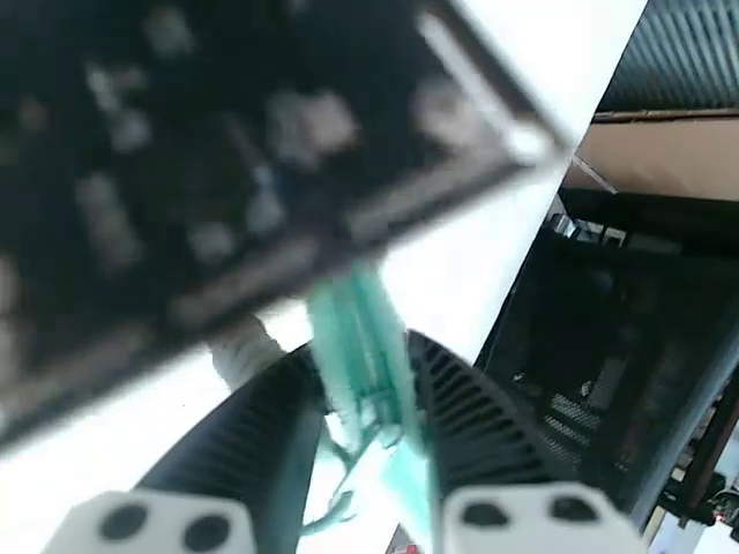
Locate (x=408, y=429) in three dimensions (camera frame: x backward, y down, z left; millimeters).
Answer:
(-119, 35, -6)

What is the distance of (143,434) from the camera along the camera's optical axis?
0.336 m

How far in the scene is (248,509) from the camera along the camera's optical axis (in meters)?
0.082

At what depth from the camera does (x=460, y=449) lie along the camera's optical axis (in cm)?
9.4

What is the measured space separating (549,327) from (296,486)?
0.653 meters

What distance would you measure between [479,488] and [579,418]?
1.944 ft

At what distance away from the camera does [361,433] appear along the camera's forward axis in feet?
0.400

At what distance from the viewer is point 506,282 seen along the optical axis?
0.529m

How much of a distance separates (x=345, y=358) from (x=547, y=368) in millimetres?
604

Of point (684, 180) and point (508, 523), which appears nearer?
point (508, 523)

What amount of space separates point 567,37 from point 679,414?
0.394m

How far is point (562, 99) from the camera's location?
49.5 cm

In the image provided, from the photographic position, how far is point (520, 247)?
1.726 ft

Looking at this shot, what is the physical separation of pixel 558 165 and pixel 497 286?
136 millimetres

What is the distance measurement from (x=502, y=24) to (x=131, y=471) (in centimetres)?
42.7

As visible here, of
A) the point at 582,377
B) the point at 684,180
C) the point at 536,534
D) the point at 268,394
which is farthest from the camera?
the point at 684,180

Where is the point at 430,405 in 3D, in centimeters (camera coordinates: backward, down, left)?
(-10.7, 2.6, -1.0)

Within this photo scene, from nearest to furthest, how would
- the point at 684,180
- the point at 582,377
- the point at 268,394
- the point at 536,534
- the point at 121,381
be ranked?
the point at 536,534 < the point at 268,394 < the point at 121,381 < the point at 582,377 < the point at 684,180

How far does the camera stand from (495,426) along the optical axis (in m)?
0.100

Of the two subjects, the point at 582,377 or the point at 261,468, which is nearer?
the point at 261,468

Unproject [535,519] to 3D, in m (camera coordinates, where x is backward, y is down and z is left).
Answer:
(-0.076, 0.035, -0.022)

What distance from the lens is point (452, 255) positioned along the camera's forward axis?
0.465m
